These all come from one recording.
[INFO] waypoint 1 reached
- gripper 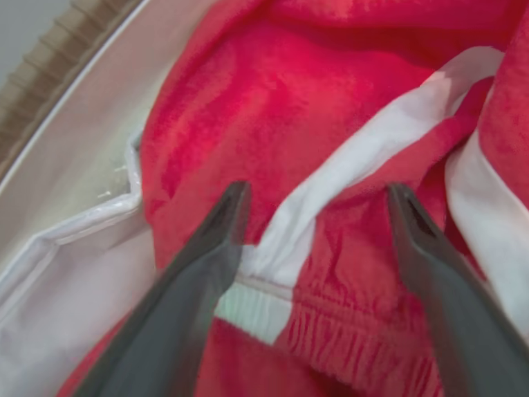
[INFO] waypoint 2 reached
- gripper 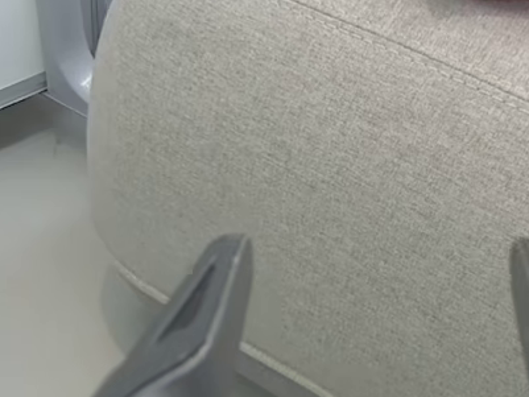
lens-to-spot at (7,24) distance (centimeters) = 62.1
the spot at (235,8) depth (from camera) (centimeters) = 32.2
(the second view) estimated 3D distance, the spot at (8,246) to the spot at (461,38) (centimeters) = 46.2
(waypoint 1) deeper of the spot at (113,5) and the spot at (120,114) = spot at (120,114)
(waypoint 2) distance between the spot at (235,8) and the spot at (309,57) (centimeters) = 4.8
